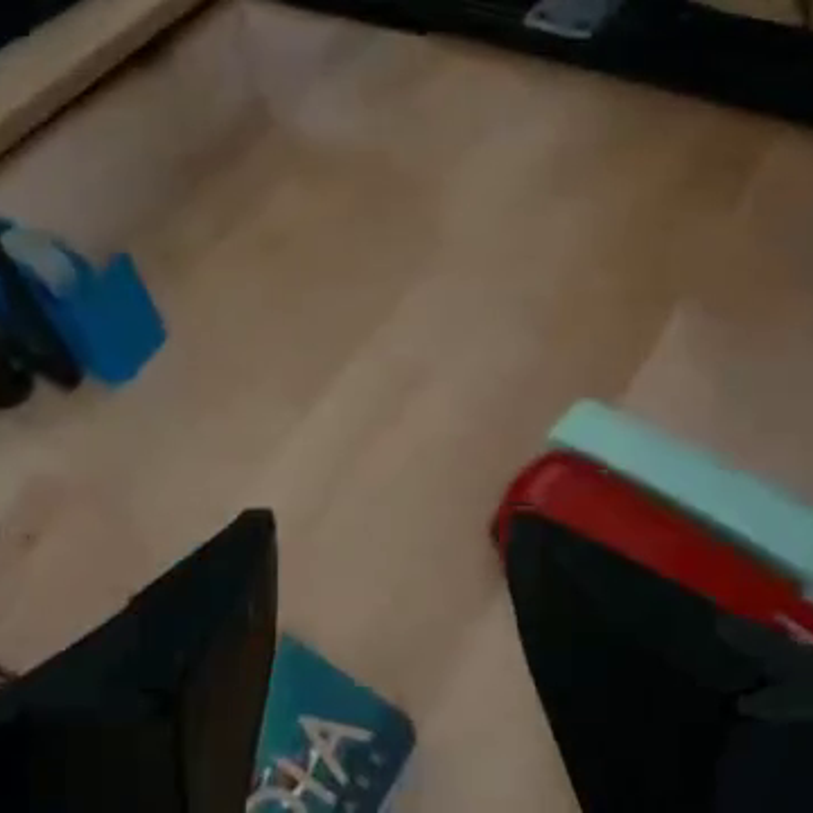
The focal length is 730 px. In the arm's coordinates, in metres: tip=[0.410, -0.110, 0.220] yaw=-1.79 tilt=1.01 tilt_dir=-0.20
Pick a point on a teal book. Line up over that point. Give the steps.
Teal book: pixel (335, 737)
Where the gripper would land: (366, 802)
Error right in the picture ~ -0.011 m
Error up in the picture ~ 0.022 m
Picture right, in the arm's axes = (cos(yaw), sin(yaw)) = (cos(-1.79), sin(-1.79)) = (-0.217, -0.976)
Picture up, in the arm's axes = (-sin(yaw), cos(yaw)) = (0.976, -0.217)
Move = error right * picture right + error up * picture up = -0.011 * (-0.217, -0.976) + 0.022 * (0.976, -0.217) = (0.024, 0.006) m
Target = tip + move = (0.410, -0.110) + (0.024, 0.006) = (0.434, -0.104) m
Distance to move = sqrt(0.024**2 + 0.006**2) = 0.025 m
Lined up before the move (within 0.02 m)? 0.025 >= 0.02, so no
